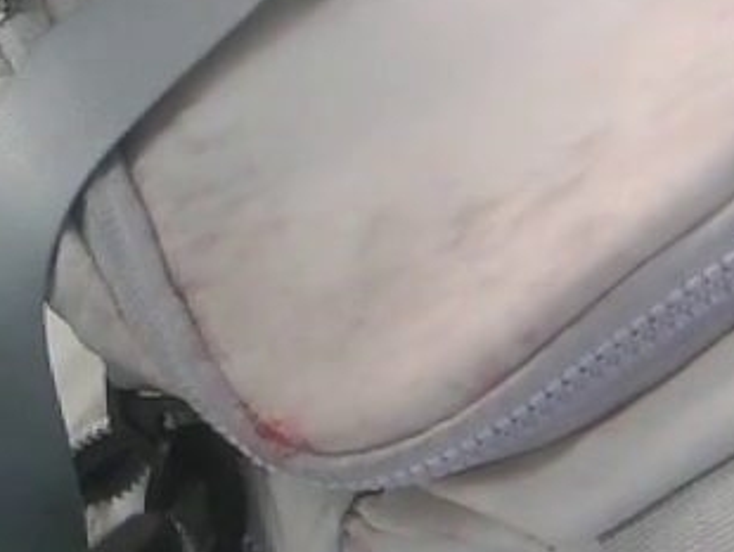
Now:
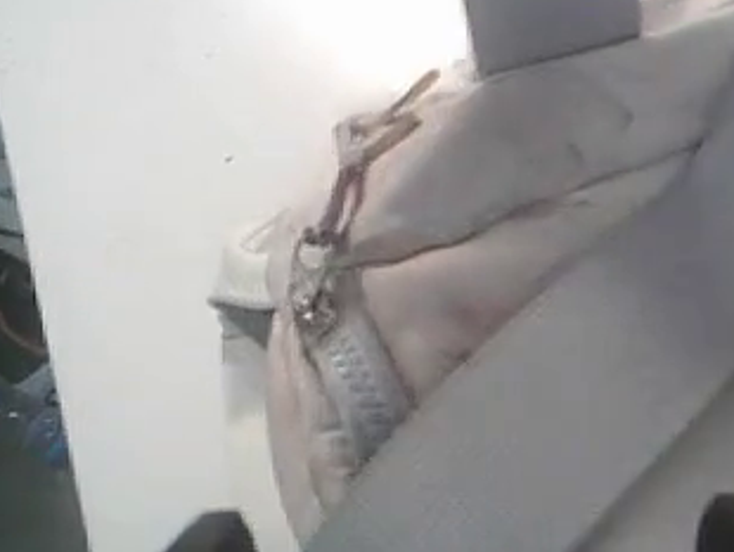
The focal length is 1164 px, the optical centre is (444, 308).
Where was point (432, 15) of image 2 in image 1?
out of view
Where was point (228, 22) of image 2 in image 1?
out of view
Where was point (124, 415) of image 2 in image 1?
out of view
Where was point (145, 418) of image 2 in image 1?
out of view
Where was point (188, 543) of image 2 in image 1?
on the gripper
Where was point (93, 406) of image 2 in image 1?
out of view
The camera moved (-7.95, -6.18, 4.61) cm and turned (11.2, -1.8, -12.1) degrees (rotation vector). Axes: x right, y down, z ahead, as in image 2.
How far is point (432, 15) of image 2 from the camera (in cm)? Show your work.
Same point in image 1: out of view, so can't triangulate
Depth by eye: about 51.4 cm
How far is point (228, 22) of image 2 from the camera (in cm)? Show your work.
Same point in image 1: out of view, so can't triangulate
Depth by eye: about 59.6 cm
